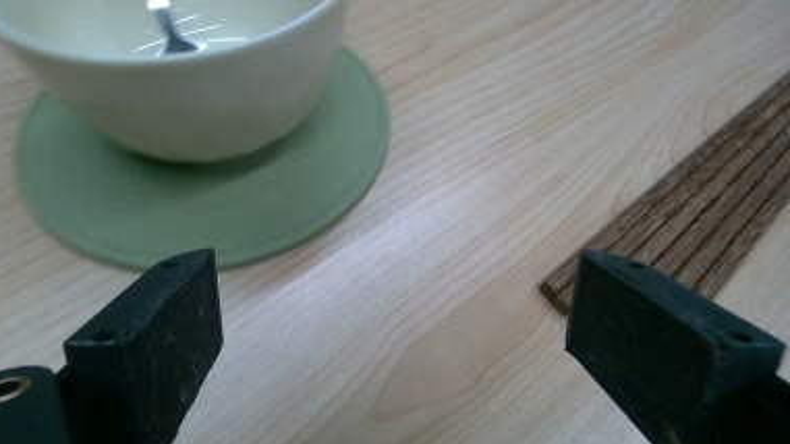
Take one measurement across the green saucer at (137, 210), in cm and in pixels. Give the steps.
True size ≈ 14.6 cm
Edges: (25, 197), (386, 144)
Apparent size = √((386 − 25)² + (197 − 144)²) = 365 px
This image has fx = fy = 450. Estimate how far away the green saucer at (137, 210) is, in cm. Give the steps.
Distance = focal length × true size / apparent size = 450 × 14.6 / 365 = 18.0 cm
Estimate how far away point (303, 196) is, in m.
0.18
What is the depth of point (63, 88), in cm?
13.0
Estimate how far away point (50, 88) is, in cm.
13.4
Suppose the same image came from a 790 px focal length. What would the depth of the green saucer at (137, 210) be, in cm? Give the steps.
Distance = focal length × true size / apparent size = 790 × 14.6 / 365 = 31.6 cm
